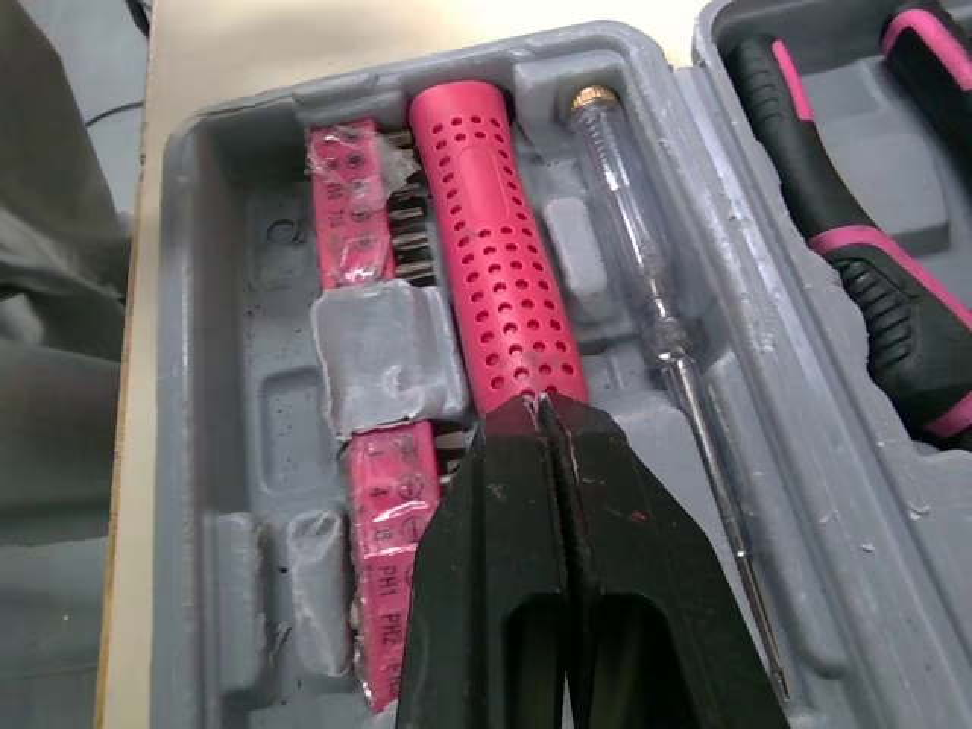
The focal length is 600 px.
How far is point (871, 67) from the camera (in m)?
0.145
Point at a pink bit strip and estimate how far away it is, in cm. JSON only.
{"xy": [357, 228], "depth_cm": 13.0}
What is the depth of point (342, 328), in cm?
11.9
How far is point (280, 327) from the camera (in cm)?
13.4
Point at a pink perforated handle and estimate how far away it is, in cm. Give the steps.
Location: (489, 257)
Edge pixels: (445, 258), (540, 237)
Apparent span = sqrt((540 - 445)^2 + (258 - 237)^2) = 97 px
Actual span: about 2.1 cm
Depth = focal length * actual span / apparent span = 600 * 2.1 / 97 = 13.0 cm
